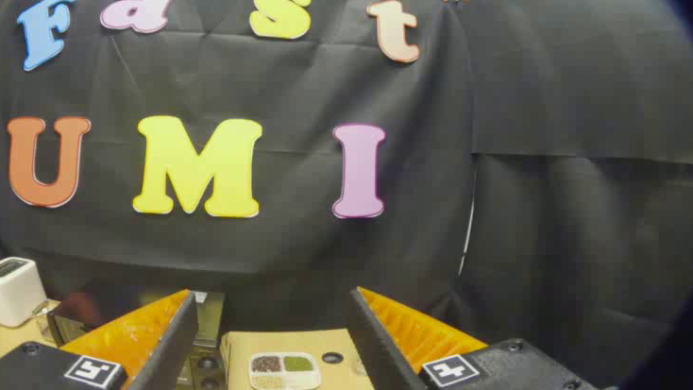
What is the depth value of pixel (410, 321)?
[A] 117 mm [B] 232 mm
[A] 117 mm
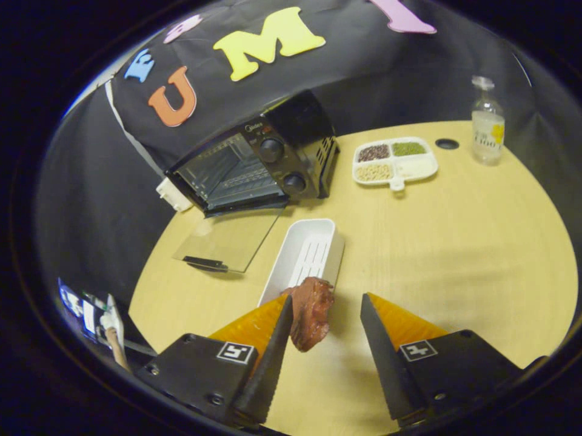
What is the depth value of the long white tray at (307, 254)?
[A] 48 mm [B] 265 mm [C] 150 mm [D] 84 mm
[B] 265 mm
